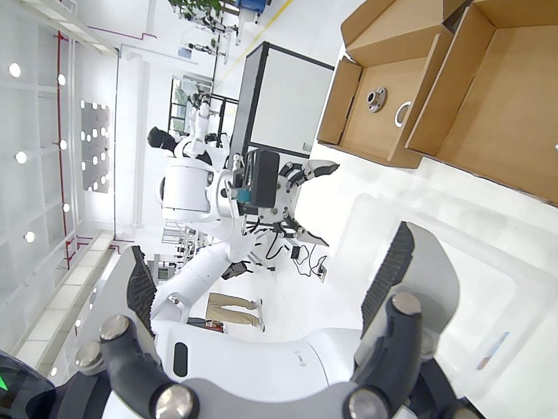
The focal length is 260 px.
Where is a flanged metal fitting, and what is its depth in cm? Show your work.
Pixel: (375, 98)
Edge pixels: (371, 111), (381, 86)
Span in pixels = √((381 − 371)² + (111 − 86)²) = 27 px
Real span ≈ 5.8 cm
Depth = focal length × real span / span in pixels = 260 × 5.8 / 27 = 55.9 cm
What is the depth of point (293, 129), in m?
1.04
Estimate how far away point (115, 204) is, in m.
5.57
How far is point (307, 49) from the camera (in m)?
2.61
